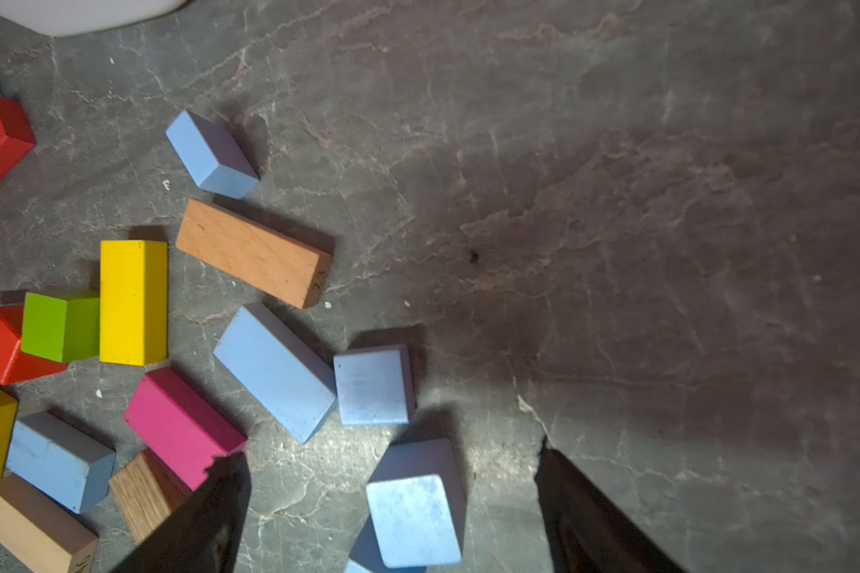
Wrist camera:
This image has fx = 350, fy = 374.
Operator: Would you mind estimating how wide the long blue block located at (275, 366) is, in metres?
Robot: ~0.032 metres
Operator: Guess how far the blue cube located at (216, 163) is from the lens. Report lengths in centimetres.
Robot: ~15.0 centimetres
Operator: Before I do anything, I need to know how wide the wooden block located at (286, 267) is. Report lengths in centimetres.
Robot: ~2.5 centimetres
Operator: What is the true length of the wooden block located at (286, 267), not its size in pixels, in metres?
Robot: ~0.076 metres
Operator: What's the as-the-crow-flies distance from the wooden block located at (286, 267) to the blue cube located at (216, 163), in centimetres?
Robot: ~5.0 centimetres
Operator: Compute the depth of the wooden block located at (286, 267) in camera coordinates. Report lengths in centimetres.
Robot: ~15.7 centimetres
